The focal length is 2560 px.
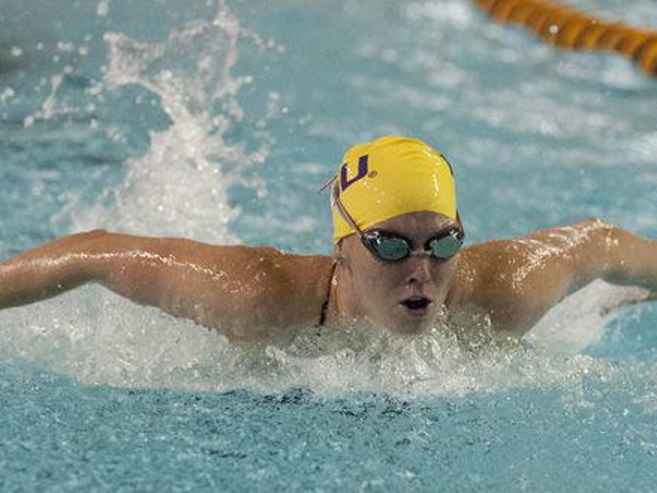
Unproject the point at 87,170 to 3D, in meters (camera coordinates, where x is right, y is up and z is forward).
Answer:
(-0.90, 0.28, 9.57)

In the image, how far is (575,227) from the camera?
23.1ft

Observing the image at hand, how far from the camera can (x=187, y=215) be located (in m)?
8.67

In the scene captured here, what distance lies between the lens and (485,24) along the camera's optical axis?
13612 millimetres

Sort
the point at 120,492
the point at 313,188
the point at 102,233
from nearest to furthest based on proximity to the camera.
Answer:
1. the point at 120,492
2. the point at 102,233
3. the point at 313,188

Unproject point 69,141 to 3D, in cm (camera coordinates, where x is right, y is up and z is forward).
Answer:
(-101, 41, 1005)

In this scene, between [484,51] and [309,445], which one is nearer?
[309,445]

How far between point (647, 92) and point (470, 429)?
5.90 metres

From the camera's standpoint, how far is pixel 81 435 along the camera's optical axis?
593cm

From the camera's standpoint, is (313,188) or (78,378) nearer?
(78,378)

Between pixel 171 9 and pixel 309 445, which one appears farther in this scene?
pixel 171 9

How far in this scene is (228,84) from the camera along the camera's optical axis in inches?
431

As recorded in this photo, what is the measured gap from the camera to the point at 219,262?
6235 millimetres

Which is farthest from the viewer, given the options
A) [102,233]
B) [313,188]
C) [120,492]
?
[313,188]

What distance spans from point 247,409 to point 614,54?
22.1 feet

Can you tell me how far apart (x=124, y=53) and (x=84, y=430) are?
5920mm

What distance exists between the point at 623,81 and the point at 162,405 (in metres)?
6.23

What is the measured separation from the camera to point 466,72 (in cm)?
1219

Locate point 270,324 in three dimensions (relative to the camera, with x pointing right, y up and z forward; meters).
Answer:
(-0.14, -0.19, 6.27)

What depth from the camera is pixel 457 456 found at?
19.5ft

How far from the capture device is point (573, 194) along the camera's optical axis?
976cm

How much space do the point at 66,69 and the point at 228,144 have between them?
1.52m

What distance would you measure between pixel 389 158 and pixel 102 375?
104cm
